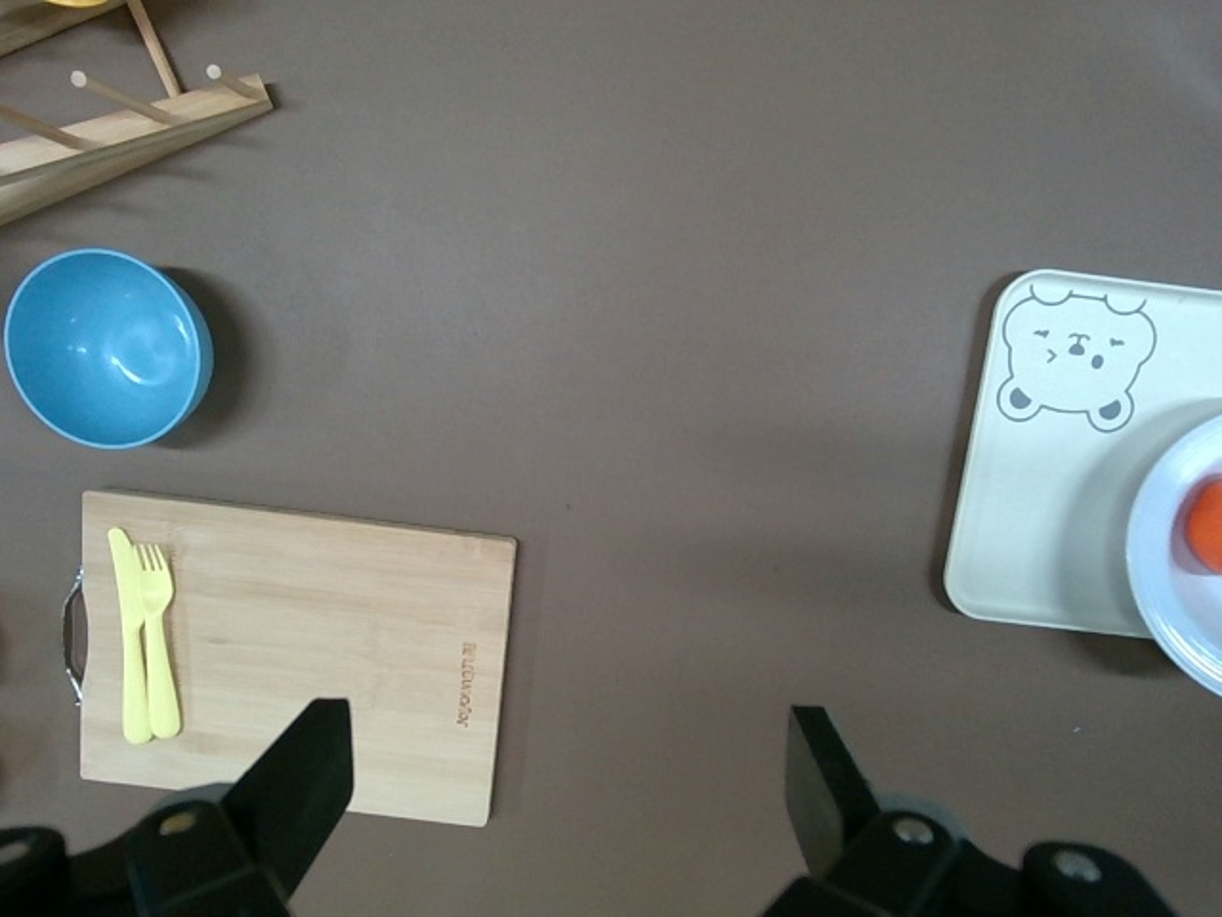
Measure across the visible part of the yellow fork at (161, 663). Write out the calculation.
True size ≈ 15.3 cm
Endpoints: (152, 545), (168, 736)
Apparent size = √((168 - 152)² + (736 - 545)²) = 192 px
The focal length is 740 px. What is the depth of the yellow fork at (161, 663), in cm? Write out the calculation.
Depth = focal length · true size / apparent size = 740 · 15.3 / 192 = 59.0 cm
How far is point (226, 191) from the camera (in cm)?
53.5
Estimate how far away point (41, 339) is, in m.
0.51
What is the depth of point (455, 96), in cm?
52.6
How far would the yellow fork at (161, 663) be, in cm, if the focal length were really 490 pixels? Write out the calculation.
Depth = focal length · true size / apparent size = 490 · 15.3 / 192 = 39.0 cm
